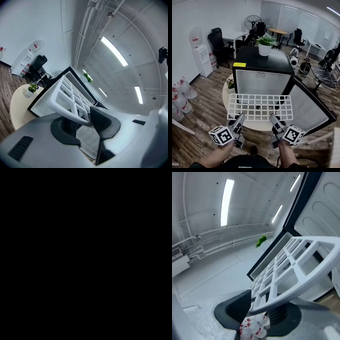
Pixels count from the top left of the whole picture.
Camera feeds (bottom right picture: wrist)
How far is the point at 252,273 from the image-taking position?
432 millimetres

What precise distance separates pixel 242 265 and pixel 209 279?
137.8cm

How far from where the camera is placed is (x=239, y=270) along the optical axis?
7.659 feet

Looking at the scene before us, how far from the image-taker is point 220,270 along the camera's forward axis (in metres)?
2.09

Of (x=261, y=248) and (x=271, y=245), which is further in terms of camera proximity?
(x=261, y=248)

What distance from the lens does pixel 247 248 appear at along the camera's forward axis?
3.25m

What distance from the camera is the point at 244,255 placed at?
113.80 inches

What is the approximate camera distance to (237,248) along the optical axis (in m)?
3.05

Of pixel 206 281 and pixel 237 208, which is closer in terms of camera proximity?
pixel 206 281

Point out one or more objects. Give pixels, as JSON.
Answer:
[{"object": "shelf", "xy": [297, 270]}]

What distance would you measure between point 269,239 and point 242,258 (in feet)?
9.45

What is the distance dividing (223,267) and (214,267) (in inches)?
13.12

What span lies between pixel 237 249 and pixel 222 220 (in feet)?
5.40

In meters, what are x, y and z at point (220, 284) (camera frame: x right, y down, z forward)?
(-1.221, 0.933, 1.811)

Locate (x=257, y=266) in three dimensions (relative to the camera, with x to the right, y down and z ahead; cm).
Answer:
(1.2, 7.0, 39.7)

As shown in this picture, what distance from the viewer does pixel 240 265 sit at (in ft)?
8.21

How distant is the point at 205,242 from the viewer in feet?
6.38

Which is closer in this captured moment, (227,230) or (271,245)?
(271,245)
